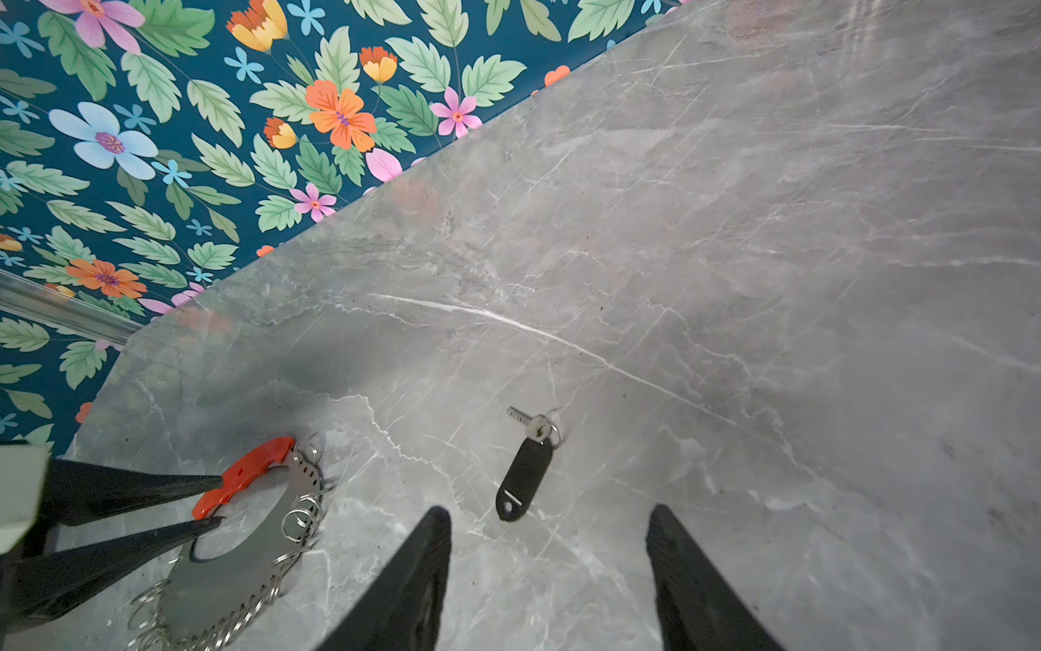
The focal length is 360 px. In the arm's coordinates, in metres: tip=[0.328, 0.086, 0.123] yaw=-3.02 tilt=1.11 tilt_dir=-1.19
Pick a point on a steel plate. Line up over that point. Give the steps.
Steel plate: at (225, 568)
Going straight down, the gripper lands at: (645, 545)
Offset right in the picture ≈ -0.329 m
Offset up in the picture ≈ -0.007 m
Picture right, in the arm's axes = (cos(yaw), sin(yaw)) = (cos(-3.02), sin(-3.02)) = (-0.993, -0.121)
Picture up, in the arm's axes = (-sin(yaw), cos(yaw)) = (0.121, -0.993)
Move = offset right · picture right + offset up · picture up = -0.329 · (-0.993, -0.121) + (-0.007) · (0.121, -0.993) = (0.326, 0.047) m
New position = tip + move = (0.328, 0.086) + (0.326, 0.047) = (0.654, 0.133) m
Length of the move = √(0.326² + 0.047²) = 0.329 m
Lined up to begin with (within 0.02 m)? 0.329 ≥ 0.02, so no
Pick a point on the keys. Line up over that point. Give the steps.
Keys: at (523, 480)
Going straight down, the gripper lands at: (645, 545)
Offset right in the picture ≈ -0.066 m
Offset up in the picture ≈ 0.032 m
Picture right, in the arm's axes = (cos(yaw), sin(yaw)) = (cos(-3.02), sin(-3.02)) = (-0.993, -0.121)
Picture up, in the arm's axes = (-sin(yaw), cos(yaw)) = (0.121, -0.993)
Move = offset right · picture right + offset up · picture up = -0.066 · (-0.993, -0.121) + 0.032 · (0.121, -0.993) = (0.069, -0.024) m
New position = tip + move = (0.328, 0.086) + (0.069, -0.024) = (0.397, 0.062) m
Length of the move = √(0.069² + (-0.024)²) = 0.073 m
Lined up to begin with (within 0.02 m)? 0.073 ≥ 0.02, so no
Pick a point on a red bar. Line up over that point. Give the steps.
Red bar: at (248, 468)
Going straight down, the gripper lands at: (645, 545)
Offset right in the picture ≈ -0.341 m
Offset up in the picture ≈ 0.063 m
Picture right, in the arm's axes = (cos(yaw), sin(yaw)) = (cos(-3.02), sin(-3.02)) = (-0.993, -0.121)
Picture up, in the arm's axes = (-sin(yaw), cos(yaw)) = (0.121, -0.993)
Move = offset right · picture right + offset up · picture up = -0.341 · (-0.993, -0.121) + 0.063 · (0.121, -0.993) = (0.346, -0.021) m
New position = tip + move = (0.328, 0.086) + (0.346, -0.021) = (0.674, 0.065) m
Length of the move = √(0.346² + (-0.021)²) = 0.347 m
Lined up to begin with (within 0.02 m)? 0.347 ≥ 0.02, so no
